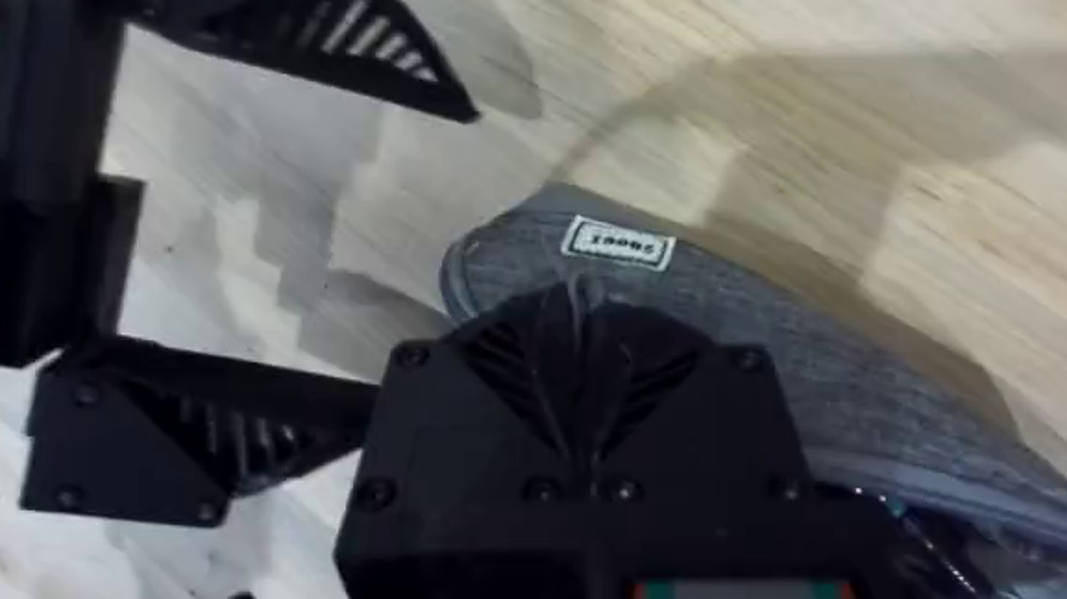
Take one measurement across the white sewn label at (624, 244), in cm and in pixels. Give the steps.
Actual size ≈ 3.4 cm
Edge pixels: (564, 233), (672, 253)
Size in pixels = √((672 - 564)² + (253 - 233)²) = 110 px
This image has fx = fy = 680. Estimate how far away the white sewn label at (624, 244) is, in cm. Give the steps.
Depth = focal length · actual size / size in pixels = 680 · 3.4 / 110 = 21.0 cm
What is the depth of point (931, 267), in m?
0.25
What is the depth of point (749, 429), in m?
0.14
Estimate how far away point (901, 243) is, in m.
0.25
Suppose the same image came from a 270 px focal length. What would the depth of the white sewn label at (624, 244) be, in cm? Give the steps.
Depth = focal length · actual size / size in pixels = 270 · 3.4 / 110 = 8.3 cm
